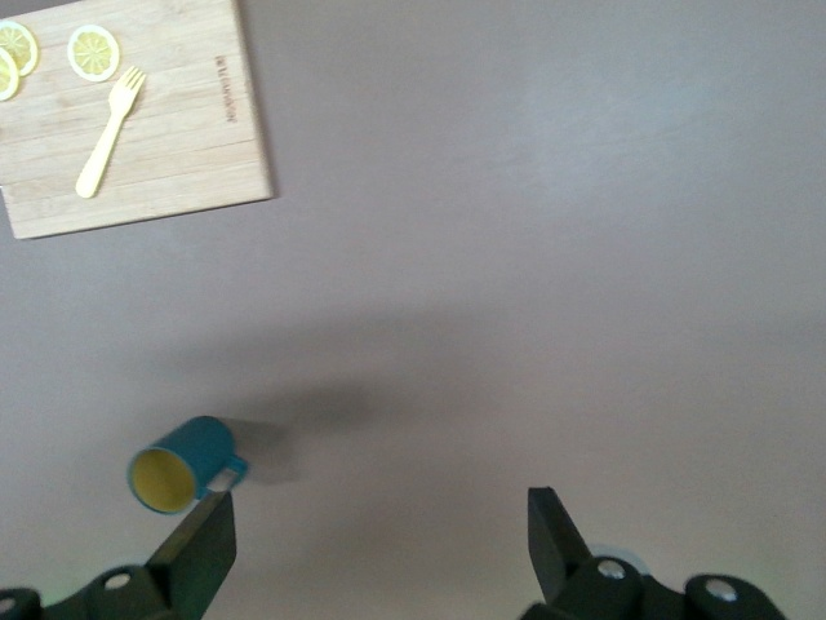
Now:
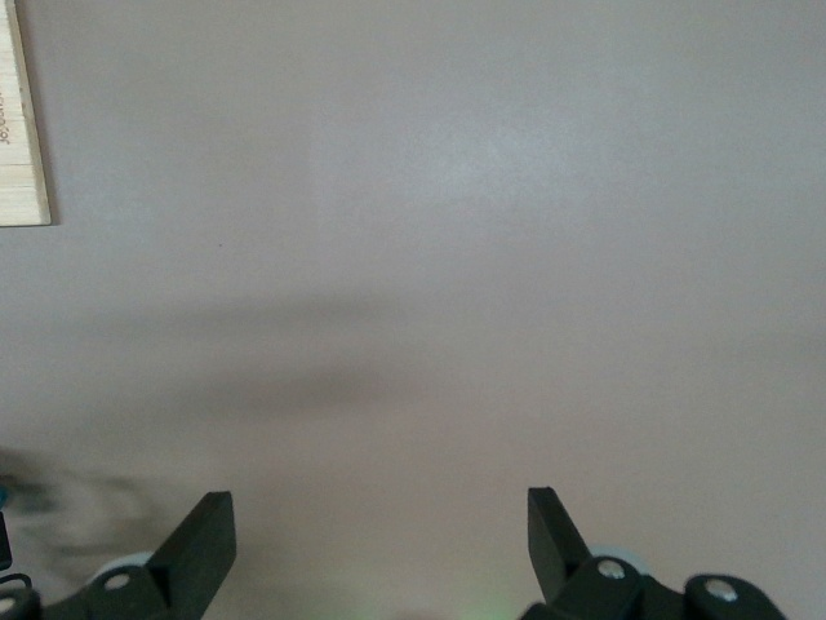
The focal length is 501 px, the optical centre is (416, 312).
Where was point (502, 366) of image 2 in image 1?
[757, 301]
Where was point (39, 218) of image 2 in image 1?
[263, 192]
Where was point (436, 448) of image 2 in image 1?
[681, 400]
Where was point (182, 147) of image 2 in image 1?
[394, 101]
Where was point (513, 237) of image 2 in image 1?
[766, 150]
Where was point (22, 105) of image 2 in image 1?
[245, 82]
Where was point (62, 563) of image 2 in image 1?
[298, 531]
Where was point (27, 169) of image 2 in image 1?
[252, 145]
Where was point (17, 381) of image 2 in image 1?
[249, 356]
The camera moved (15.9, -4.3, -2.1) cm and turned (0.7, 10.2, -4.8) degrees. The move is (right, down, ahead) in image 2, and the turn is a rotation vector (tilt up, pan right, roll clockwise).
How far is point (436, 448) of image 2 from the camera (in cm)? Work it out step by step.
Match in image 1: (681, 400)
Lens distortion: small
Corrected for the turn = (681, 400) rotated by (-0.7, -10.2, 4.8) degrees = (569, 417)
Parallax in x = 569 - 436 = 133 px
Pixels from centre = 569 - 416 = 153 px
Depth = (focal length × move right - pixels from centre × move ahead) / parallax = (501 × 15.9 - 153 × (-2.1)) / 133 = (7965.9 - (-321.3)) / 133 = 8287.2 / 133 = 62.3 cm
